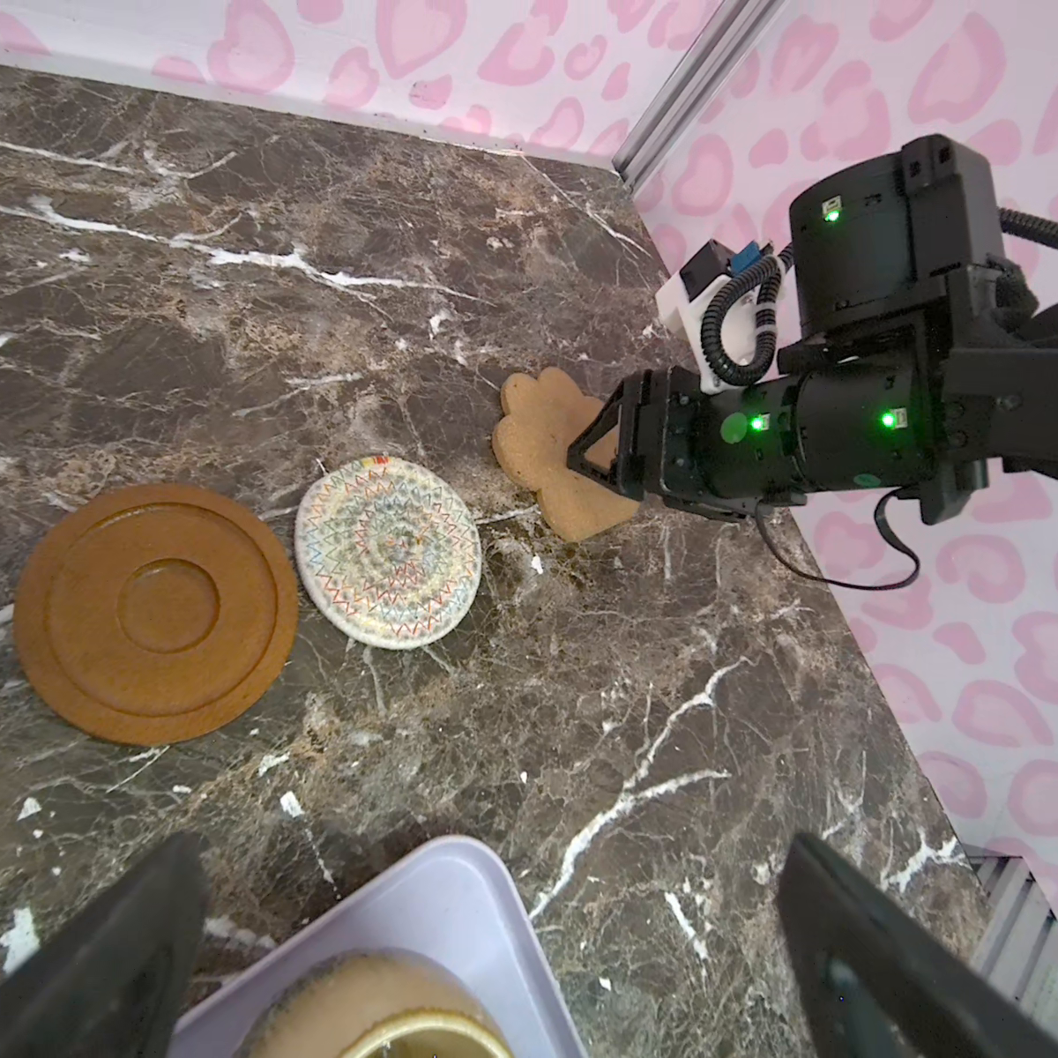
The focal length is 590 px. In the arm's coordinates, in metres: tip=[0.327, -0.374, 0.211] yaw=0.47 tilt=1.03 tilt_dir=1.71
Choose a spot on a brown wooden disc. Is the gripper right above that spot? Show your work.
Brown wooden disc: at (156, 608)
Where the gripper would land: (253, 867)
Gap right in the image ~ -0.058 m
Gap up in the image ~ 0.095 m
Image right, in the arm's axes = (cos(yaw), sin(yaw)) = (cos(0.47), sin(0.47)) = (0.892, 0.453)
Image up, in the arm's axes = (-sin(yaw), cos(yaw)) = (-0.453, 0.892)
Move = gap right * image right + gap up * image up = -0.058 * (0.892, 0.453) + 0.095 * (-0.453, 0.892) = (-0.095, 0.058) m
Target = tip + move = (0.327, -0.374) + (-0.095, 0.058) = (0.232, -0.316) m
Length of the move = sqrt((-0.095)**2 + 0.058**2) = 0.111 m
Lined up (within 0.02 m)? 0.111 >= 0.02, so no
